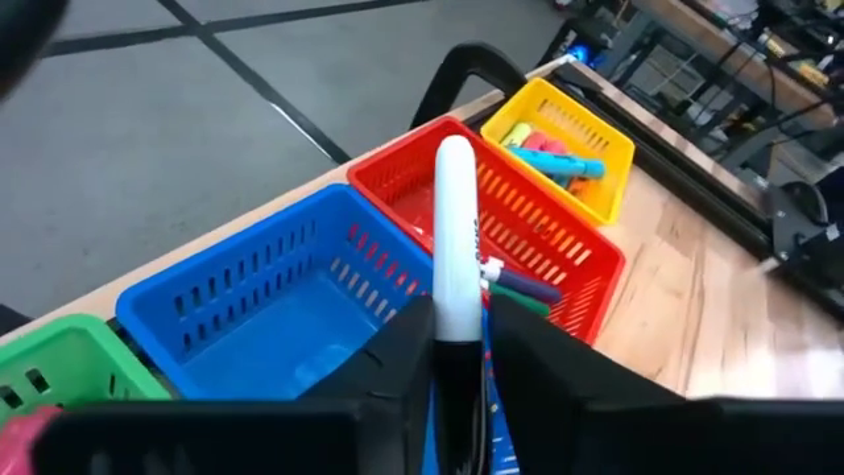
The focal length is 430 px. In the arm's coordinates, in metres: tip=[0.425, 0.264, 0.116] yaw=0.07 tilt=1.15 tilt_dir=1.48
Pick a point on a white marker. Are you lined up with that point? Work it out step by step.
White marker: at (455, 182)
Going straight down, the gripper lands at: (464, 316)
Gap right in the picture ≈ -0.008 m
Gap up in the picture ≈ 0.031 m
Picture right, in the arm's axes = (cos(yaw), sin(yaw)) = (cos(0.07), sin(0.07)) = (0.998, 0.070)
Picture up, in the arm's axes = (-sin(yaw), cos(yaw)) = (-0.070, 0.998)
Move = gap right × picture right + gap up × picture up = -0.008 × (0.998, 0.070) + 0.031 × (-0.070, 0.998) = (-0.010, 0.030) m
Goal = tip + move = (0.425, 0.264) + (-0.010, 0.030) = (0.415, 0.294) m
Distance to move = √((-0.010)² + 0.030²) = 0.032 m
Lined up (within 0.02 m)? 0.032 ≥ 0.02, so no
